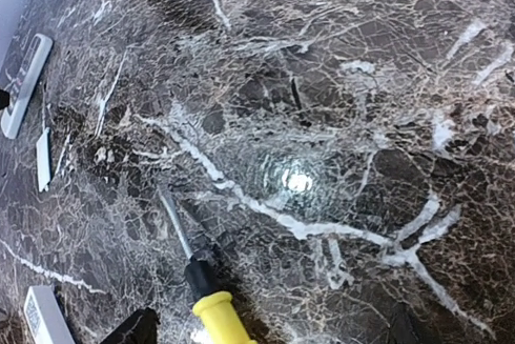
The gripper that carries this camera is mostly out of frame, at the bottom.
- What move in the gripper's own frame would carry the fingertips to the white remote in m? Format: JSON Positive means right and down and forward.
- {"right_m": -0.300, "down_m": -0.013, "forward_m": 0.300}
